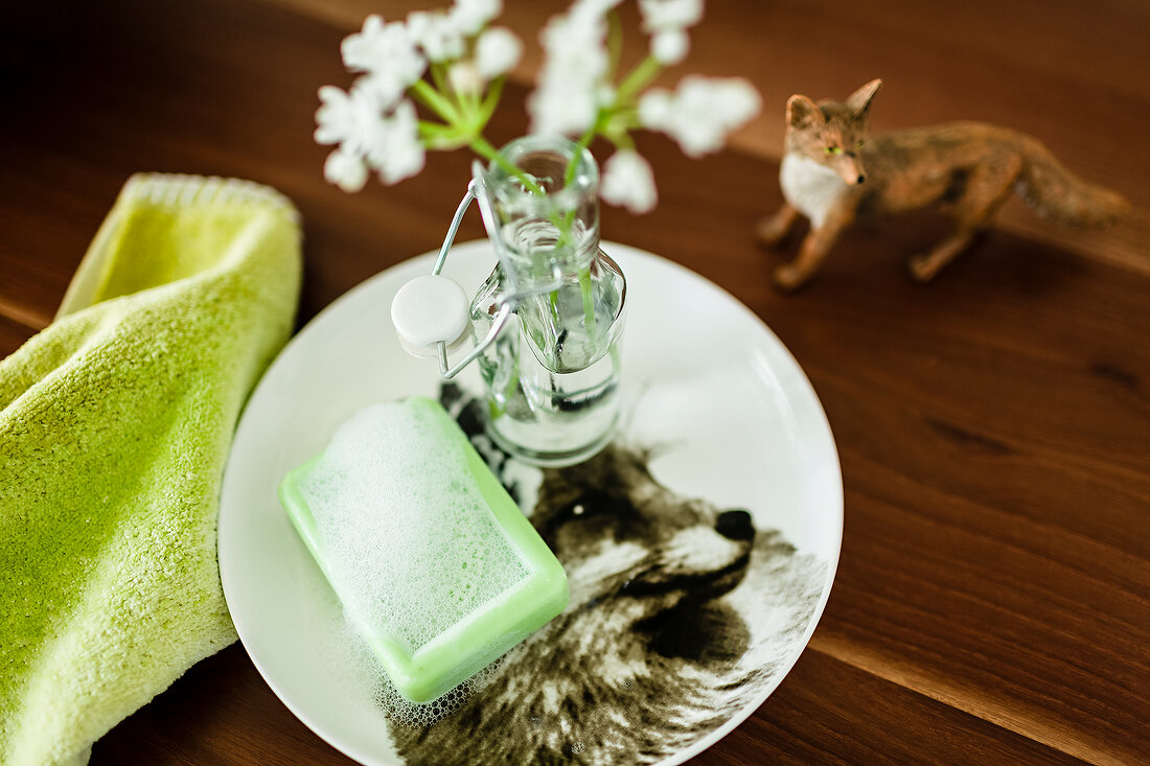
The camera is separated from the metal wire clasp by 274 mm.
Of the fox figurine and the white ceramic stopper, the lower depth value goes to the white ceramic stopper.
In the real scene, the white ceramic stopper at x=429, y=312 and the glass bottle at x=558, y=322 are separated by 42 mm, point to point.
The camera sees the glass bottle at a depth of 311 mm.
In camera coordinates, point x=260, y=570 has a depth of 325 mm.
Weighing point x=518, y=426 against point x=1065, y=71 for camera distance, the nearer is point x=518, y=426.
